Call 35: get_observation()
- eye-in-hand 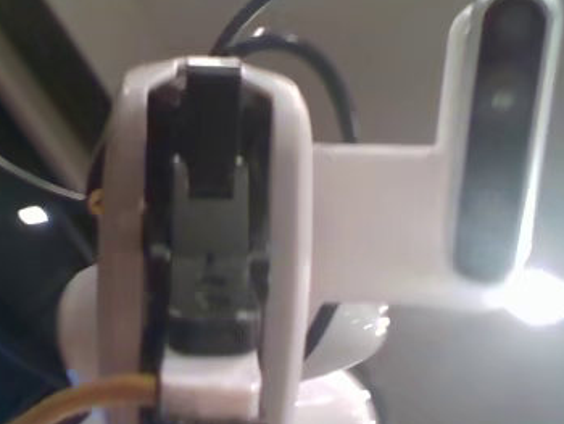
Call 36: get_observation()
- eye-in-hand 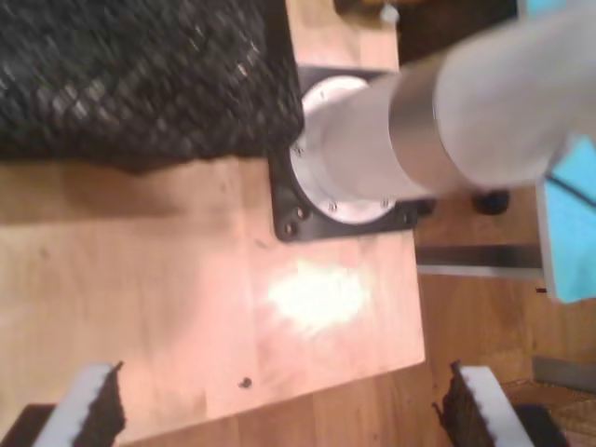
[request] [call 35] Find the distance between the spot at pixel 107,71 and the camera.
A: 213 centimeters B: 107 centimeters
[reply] A
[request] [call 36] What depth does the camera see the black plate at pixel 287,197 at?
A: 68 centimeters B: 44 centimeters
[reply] B
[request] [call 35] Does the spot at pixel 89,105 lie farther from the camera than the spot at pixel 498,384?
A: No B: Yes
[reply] A
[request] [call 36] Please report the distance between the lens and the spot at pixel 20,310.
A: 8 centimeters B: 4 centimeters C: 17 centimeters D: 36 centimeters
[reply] D
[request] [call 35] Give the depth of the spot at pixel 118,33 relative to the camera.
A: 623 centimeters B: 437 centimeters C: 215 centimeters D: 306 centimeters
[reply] C
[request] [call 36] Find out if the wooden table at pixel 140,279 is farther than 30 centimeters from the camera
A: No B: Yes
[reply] B
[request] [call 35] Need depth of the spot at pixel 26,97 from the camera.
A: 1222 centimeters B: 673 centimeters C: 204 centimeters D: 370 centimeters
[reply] C
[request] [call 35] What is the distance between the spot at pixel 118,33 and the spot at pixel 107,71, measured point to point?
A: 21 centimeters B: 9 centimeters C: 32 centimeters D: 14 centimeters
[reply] B
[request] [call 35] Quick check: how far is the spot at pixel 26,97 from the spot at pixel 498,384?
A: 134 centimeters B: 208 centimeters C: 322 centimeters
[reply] A
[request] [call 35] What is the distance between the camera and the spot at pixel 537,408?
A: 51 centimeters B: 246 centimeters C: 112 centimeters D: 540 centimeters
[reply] B
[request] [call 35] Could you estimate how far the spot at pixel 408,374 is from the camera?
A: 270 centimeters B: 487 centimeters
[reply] A
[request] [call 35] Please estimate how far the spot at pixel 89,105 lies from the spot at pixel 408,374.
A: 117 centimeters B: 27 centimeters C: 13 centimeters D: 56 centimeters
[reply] A
